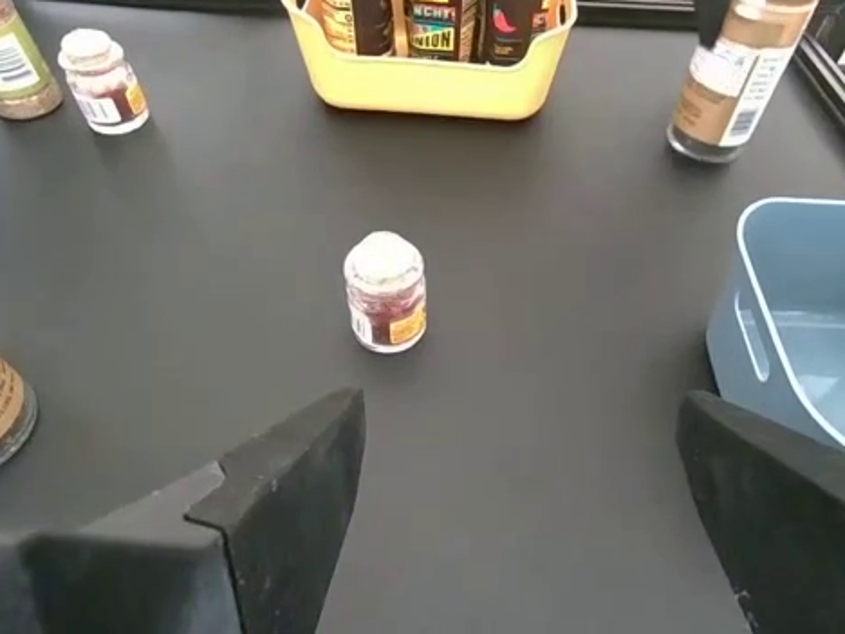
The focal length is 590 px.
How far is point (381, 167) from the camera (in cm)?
41.2
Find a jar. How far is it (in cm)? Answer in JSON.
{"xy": [383, 262], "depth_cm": 27.9}
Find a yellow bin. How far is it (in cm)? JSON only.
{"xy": [394, 83], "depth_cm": 42.1}
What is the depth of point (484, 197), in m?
0.399
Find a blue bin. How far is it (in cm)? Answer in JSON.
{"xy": [840, 261], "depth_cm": 31.8}
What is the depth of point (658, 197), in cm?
41.1
